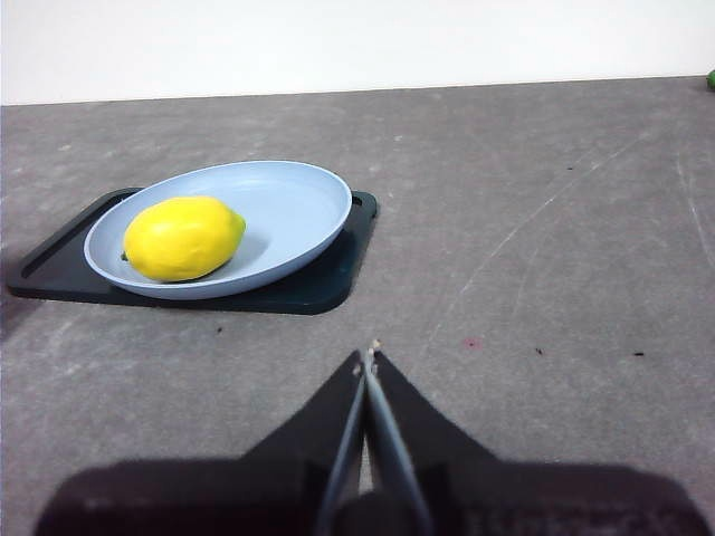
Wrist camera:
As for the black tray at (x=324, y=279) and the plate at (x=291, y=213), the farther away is the plate.
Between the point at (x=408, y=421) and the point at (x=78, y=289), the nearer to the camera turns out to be the point at (x=408, y=421).
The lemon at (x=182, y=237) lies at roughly 32.5 centimetres from the camera.
